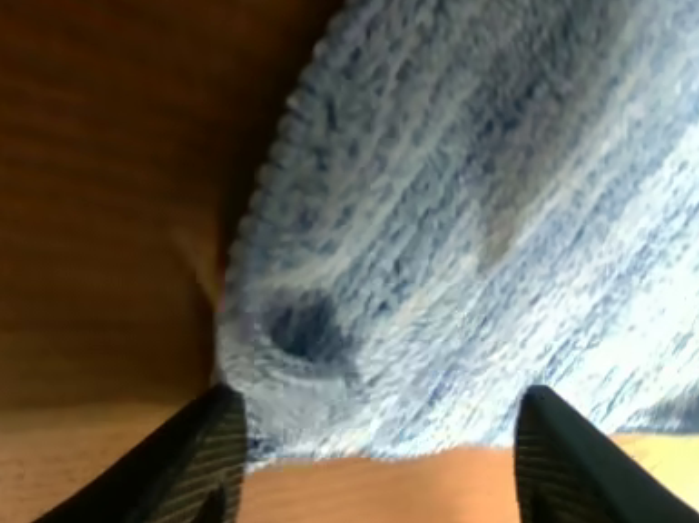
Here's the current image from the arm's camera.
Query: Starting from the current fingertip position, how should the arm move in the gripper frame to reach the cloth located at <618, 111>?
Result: 4.4 centimetres to the right, 4.1 centimetres up and 3.2 centimetres forward
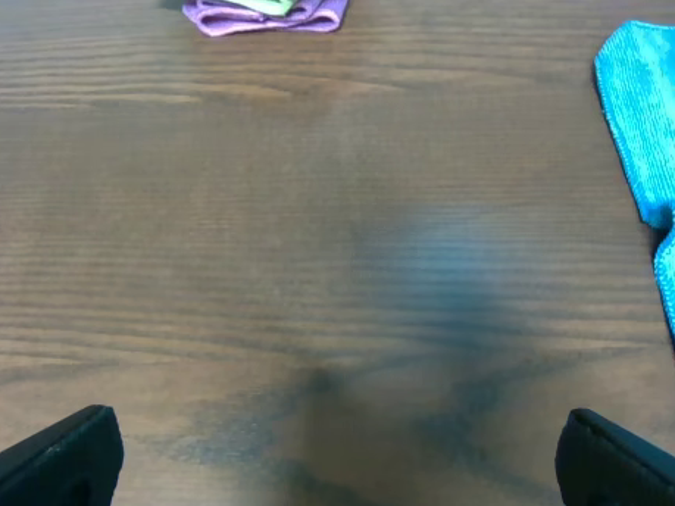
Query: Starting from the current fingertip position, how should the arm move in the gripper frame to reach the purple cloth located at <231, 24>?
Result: 7.5 centimetres to the left, 7.6 centimetres up and 31.2 centimetres forward
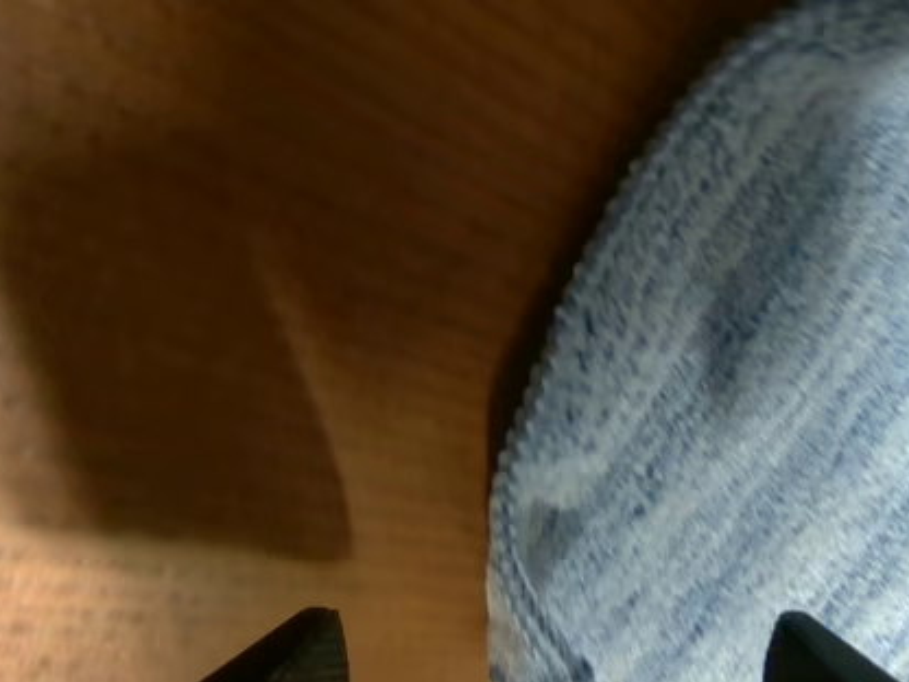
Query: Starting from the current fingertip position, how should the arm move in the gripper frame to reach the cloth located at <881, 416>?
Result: 7.1 centimetres to the right, 0.2 centimetres up and 6.2 centimetres forward
